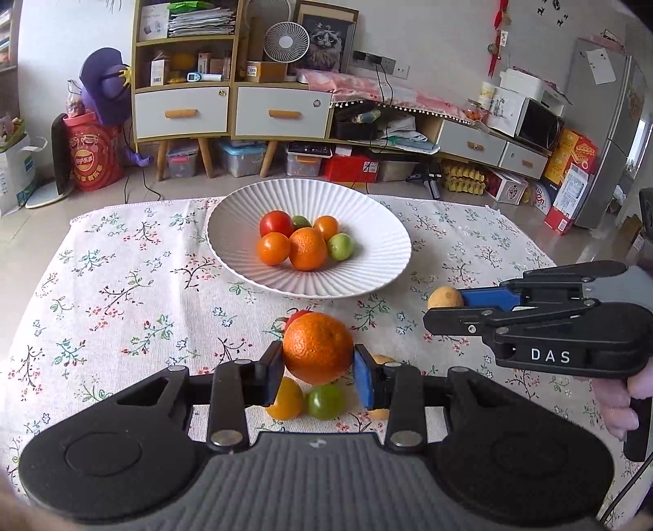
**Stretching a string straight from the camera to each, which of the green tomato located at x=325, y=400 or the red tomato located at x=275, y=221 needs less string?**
The green tomato.

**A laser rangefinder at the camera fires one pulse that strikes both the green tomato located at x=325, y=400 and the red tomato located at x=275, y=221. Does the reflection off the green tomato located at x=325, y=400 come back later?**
No.

